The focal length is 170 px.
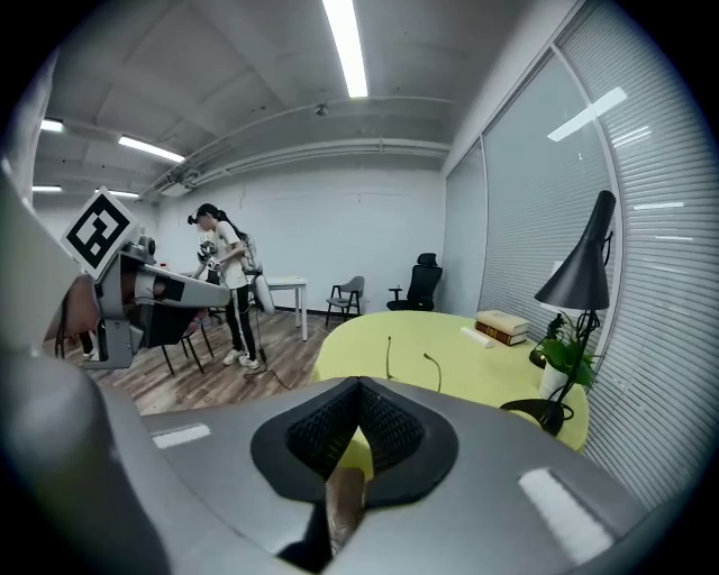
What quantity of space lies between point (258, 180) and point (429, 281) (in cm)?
373.0

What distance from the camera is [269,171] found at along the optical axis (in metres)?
2.760

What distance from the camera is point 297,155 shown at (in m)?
2.196

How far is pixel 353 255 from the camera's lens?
9.250ft

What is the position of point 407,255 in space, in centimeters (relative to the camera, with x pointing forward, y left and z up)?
(267.1, -78.9, 53.4)

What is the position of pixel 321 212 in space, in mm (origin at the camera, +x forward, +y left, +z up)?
(2780, 645, 1321)

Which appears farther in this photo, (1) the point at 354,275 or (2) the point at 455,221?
(1) the point at 354,275

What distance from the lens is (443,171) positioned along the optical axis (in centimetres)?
225.8

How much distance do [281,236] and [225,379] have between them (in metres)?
2.516

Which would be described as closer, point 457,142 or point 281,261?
point 457,142

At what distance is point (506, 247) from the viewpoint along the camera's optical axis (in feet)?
3.308

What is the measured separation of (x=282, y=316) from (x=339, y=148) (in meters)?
2.897

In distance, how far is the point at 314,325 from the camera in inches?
102.22

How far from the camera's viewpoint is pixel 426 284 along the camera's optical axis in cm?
233.9

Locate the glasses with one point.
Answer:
[389,357]

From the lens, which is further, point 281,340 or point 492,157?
point 281,340

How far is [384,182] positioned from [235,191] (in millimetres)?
3149

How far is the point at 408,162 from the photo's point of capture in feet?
8.025
